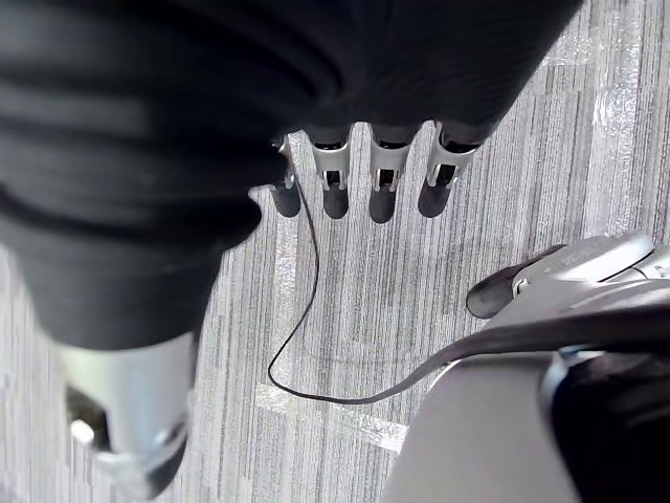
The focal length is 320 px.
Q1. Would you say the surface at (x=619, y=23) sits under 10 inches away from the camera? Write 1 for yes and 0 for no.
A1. 0

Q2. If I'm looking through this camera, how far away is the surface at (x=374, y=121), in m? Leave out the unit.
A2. 0.079

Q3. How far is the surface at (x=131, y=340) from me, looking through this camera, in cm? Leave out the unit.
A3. 6.2

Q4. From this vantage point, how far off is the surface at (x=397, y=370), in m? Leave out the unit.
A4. 0.607

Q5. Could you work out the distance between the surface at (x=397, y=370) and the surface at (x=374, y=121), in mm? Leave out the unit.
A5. 593

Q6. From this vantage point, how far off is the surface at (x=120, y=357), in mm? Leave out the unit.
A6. 62

